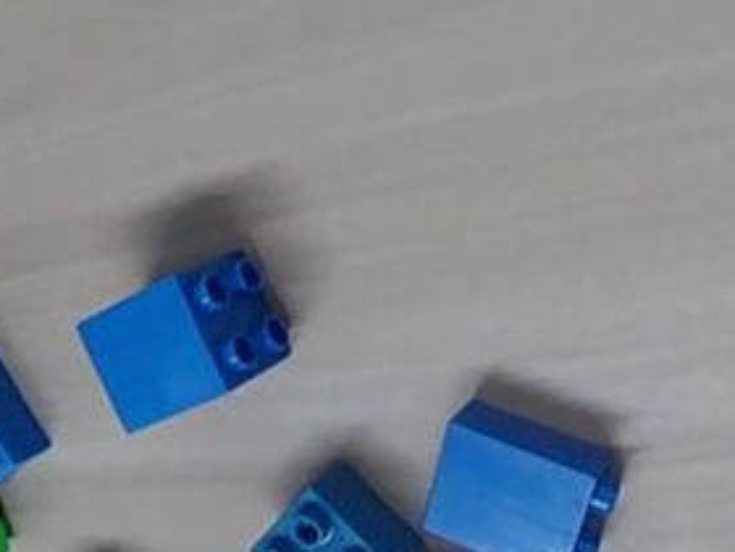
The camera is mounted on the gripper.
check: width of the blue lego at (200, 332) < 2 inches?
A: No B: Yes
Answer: B
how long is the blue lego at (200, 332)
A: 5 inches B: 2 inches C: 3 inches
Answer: B
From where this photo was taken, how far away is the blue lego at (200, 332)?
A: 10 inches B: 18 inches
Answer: A
